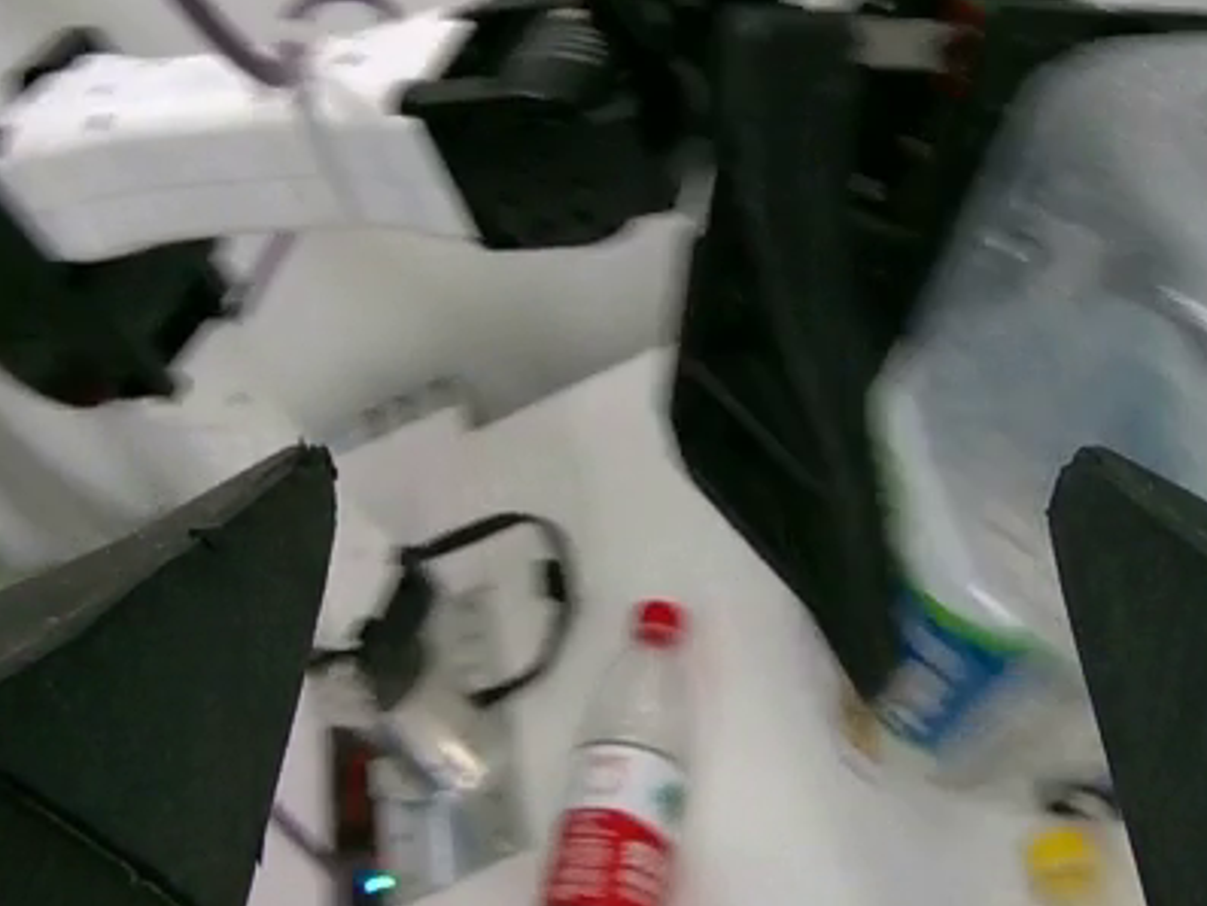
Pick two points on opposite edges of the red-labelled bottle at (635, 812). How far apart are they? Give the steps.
Real size ~ 6.2 cm
Opposite edges: (566, 801), (683, 821)
Size in the image = sqrt((683 - 566)**2 + (821 - 801)**2) = 119 px
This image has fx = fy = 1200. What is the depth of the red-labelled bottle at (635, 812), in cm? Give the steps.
Depth = focal length * real size / size in the image = 1200 * 6.2 / 119 = 62.5 cm
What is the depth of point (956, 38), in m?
0.227
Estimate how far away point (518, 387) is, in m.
1.064
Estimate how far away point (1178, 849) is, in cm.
11.2
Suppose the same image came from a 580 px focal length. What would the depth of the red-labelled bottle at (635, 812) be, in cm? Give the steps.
Depth = focal length * real size / size in the image = 580 * 6.2 / 119 = 30.2 cm
